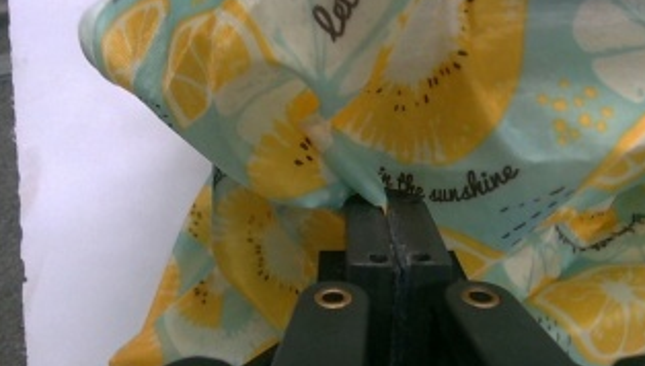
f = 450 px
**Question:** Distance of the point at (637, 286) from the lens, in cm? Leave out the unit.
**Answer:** 14

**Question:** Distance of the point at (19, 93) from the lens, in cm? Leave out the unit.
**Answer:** 23

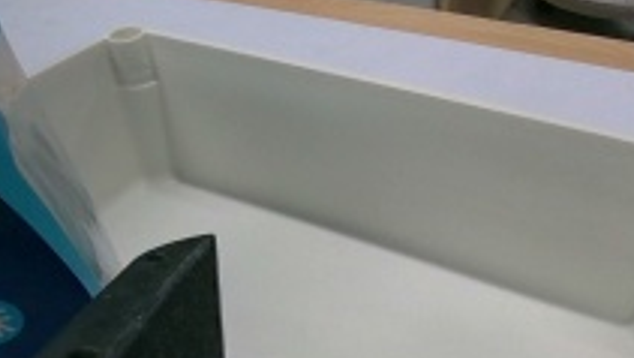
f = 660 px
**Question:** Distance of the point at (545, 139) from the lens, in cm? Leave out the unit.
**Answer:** 24

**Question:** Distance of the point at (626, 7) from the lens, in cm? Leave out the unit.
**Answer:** 176

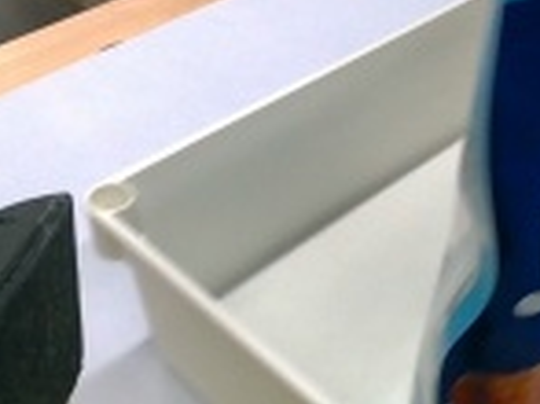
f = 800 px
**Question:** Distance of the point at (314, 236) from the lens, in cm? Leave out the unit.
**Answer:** 39

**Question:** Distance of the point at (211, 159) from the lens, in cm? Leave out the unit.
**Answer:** 33

